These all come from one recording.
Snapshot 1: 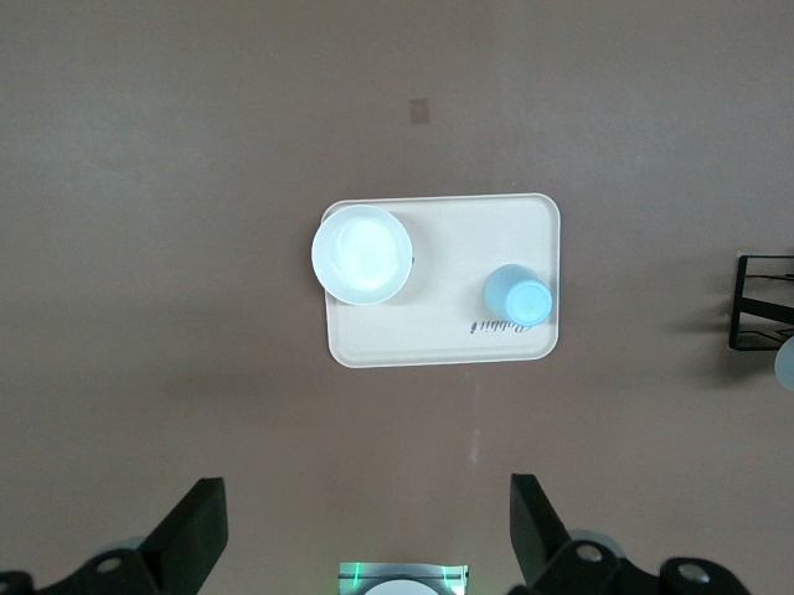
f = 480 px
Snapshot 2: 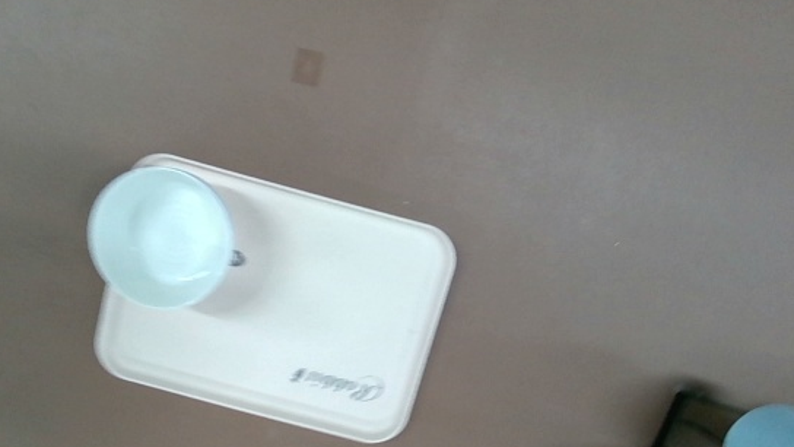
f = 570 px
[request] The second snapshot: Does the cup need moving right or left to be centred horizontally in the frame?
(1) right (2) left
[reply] (1)
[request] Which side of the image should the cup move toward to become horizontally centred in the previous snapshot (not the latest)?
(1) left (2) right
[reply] (1)
